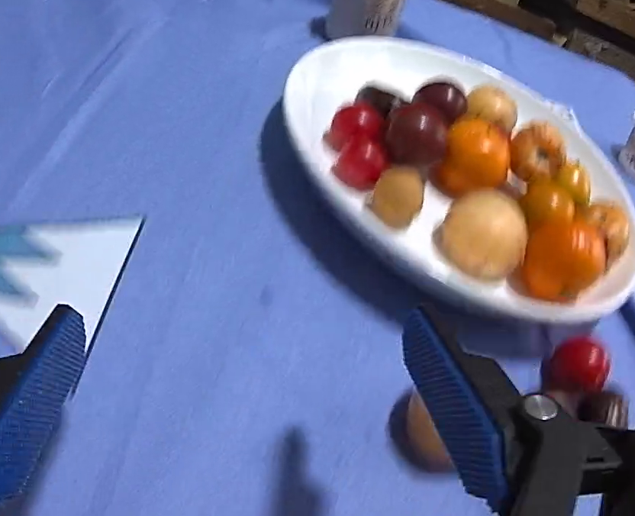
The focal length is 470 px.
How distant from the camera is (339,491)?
16.1cm

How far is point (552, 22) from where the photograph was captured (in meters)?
1.19

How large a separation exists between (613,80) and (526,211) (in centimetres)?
48.8

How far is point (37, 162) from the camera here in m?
0.21

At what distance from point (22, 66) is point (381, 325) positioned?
289 mm

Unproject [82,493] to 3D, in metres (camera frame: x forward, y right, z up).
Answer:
(0.133, -0.076, -0.085)

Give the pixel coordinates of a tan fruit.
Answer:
[421,430]

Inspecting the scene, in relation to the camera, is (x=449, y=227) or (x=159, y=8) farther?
(x=159, y=8)

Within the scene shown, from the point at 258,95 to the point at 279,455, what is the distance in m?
0.23

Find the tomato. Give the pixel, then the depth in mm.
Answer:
[578, 363], 197 mm

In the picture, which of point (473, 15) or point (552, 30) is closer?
point (473, 15)

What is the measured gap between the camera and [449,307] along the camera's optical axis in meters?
0.23

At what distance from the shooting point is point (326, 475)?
0.16m

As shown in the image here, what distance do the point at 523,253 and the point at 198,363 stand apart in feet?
0.54

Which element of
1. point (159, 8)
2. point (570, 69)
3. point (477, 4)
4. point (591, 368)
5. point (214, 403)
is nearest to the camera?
point (214, 403)

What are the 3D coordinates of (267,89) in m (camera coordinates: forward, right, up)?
(0.309, -0.033, 0.116)

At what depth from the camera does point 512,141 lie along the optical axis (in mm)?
266

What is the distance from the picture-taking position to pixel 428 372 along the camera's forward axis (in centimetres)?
10.6

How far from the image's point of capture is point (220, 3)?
0.39m
